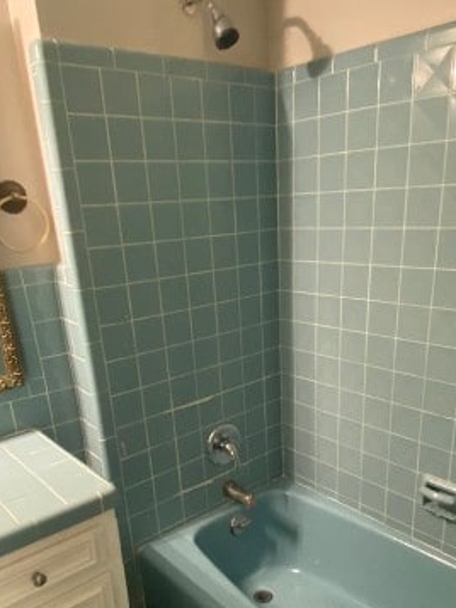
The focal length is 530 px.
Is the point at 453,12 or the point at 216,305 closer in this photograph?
the point at 453,12

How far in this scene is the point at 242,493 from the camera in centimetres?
188

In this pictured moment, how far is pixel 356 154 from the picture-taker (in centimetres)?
173

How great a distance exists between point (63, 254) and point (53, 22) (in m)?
0.55

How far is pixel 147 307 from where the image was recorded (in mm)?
1669

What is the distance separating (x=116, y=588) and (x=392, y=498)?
101 cm

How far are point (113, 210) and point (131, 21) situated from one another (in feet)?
1.61

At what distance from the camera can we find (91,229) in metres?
1.54

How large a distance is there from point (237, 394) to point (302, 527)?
63 centimetres

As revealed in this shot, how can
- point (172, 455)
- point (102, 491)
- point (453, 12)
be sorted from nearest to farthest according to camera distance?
point (102, 491)
point (453, 12)
point (172, 455)

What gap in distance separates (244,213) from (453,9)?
2.57 ft

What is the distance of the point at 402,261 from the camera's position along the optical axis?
166 centimetres

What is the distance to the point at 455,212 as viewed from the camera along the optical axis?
4.99 feet

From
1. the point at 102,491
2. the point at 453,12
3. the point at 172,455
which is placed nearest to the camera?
the point at 102,491

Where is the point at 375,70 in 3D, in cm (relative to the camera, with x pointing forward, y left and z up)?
(165, -42, 63)

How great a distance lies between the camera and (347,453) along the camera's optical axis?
6.22ft

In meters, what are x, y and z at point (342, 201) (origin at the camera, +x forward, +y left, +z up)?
(1.79, -0.37, 0.30)

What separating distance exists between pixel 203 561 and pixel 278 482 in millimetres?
596

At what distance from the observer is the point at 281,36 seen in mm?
1902

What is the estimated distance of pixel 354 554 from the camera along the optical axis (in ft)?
6.05

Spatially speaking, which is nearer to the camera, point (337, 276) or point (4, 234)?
point (4, 234)

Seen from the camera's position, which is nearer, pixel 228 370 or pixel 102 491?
pixel 102 491

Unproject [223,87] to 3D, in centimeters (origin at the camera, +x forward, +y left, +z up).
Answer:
(180, 1, 64)
